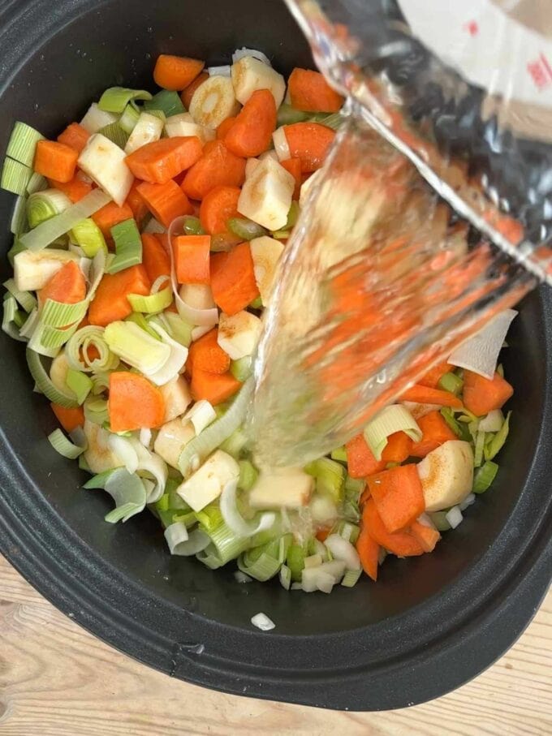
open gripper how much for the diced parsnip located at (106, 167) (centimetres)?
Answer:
Best guess: 2 centimetres.
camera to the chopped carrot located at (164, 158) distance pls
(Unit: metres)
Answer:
Close to 0.52 metres.
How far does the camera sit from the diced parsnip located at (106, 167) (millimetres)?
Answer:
The depth is 522 millimetres.
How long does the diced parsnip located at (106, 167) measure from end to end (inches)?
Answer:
It measures roughly 1 inch.
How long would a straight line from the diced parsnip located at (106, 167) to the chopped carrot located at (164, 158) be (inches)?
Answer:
Around 1 inch, point to point.
